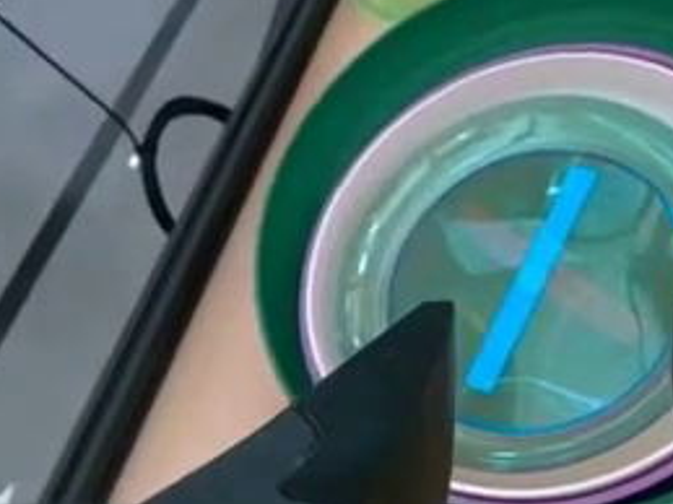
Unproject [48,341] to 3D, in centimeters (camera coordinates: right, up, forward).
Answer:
(-53.1, -16.6, 171.8)

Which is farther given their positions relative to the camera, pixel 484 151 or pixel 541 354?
pixel 484 151

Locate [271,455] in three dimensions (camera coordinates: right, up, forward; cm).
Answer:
(-0.5, -1.6, 6.8)

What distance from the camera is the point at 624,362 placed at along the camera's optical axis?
290 mm

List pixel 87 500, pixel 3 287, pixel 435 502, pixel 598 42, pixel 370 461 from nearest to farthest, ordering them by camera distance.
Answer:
pixel 370 461
pixel 435 502
pixel 598 42
pixel 87 500
pixel 3 287

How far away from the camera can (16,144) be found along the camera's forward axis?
2.101m

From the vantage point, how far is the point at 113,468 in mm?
409

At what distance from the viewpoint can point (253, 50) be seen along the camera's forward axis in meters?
1.943

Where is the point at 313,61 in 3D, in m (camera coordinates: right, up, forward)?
(-0.012, 0.114, 0.508)

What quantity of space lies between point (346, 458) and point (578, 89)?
30.4 centimetres

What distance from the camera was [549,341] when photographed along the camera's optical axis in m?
0.308

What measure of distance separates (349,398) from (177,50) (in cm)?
206.5

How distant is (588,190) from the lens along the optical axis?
32.9cm

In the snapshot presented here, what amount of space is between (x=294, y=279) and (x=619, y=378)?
0.482ft

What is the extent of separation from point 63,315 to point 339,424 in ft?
5.724

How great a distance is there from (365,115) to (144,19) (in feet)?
6.252

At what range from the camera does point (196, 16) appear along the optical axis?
2.095m

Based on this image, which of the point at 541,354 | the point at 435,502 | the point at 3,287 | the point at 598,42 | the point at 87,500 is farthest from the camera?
the point at 3,287

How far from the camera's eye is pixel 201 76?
1.962 meters

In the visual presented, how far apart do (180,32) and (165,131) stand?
573 millimetres

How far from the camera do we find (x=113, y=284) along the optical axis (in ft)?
5.667

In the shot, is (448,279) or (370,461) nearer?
(370,461)

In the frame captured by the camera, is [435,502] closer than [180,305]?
Yes
